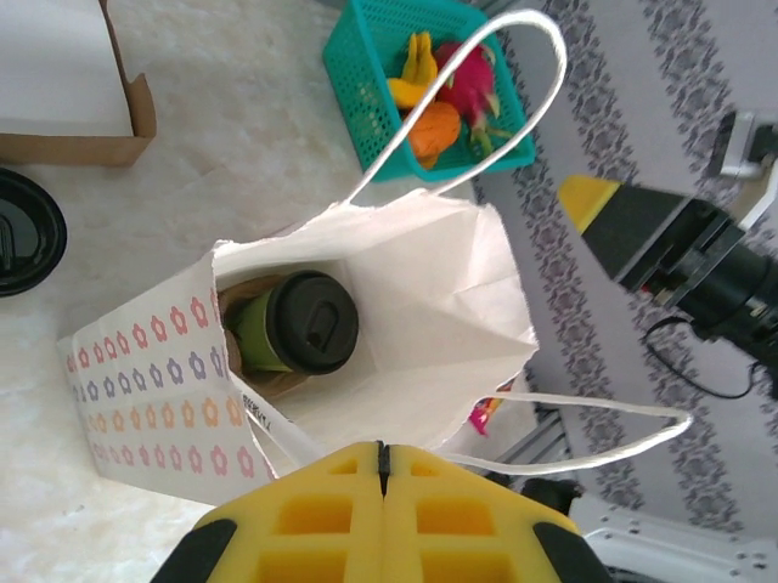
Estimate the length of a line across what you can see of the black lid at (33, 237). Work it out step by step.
Real size ≈ 7.5 cm
Opposite edges: (33, 182), (33, 286)
Size in pixels = 286 - 182 = 104 px
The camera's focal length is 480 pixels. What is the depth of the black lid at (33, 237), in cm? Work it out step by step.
Depth = focal length · real size / size in pixels = 480 · 7.5 / 104 = 34.6 cm
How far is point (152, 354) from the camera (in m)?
0.24
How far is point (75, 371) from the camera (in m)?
0.34
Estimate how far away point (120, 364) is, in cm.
27.4
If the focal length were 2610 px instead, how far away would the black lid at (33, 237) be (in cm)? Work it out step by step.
Depth = focal length · real size / size in pixels = 2610 · 7.5 / 104 = 188.2 cm
